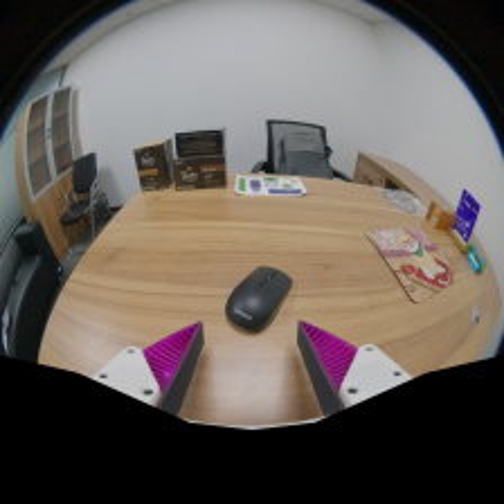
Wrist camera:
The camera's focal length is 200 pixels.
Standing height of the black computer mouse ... 2.9 centimeters.
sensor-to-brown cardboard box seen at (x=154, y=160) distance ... 46.7 centimeters.
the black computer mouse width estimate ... 5.4 centimeters.
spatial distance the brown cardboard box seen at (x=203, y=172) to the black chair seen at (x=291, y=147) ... 79.7 centimeters.
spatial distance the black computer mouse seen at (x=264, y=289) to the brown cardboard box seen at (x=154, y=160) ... 47.9 centimeters.
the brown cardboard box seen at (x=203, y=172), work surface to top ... 8.2 centimeters.
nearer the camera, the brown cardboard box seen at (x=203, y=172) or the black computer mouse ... The black computer mouse.
